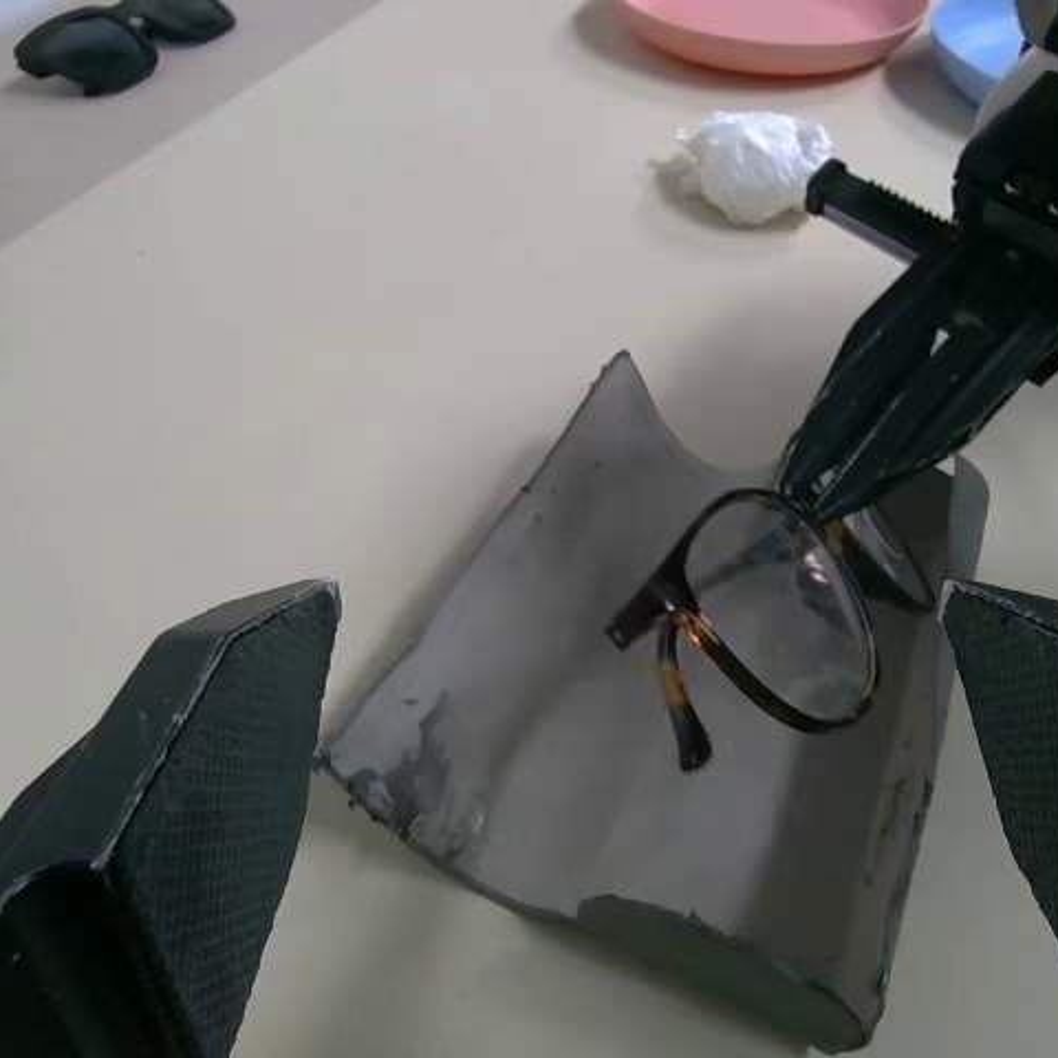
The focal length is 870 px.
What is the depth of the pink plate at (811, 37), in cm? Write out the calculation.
True size ~ 14.7 cm
Edge pixels: (642, 37), (909, 37)
Apparent size = 909 - 642 = 267 px
Distance from the camera = focal length * true size / apparent size = 870 * 14.7 / 267 = 47.9 cm
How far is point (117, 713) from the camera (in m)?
0.07
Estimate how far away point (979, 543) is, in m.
0.24
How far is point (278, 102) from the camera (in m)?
0.45
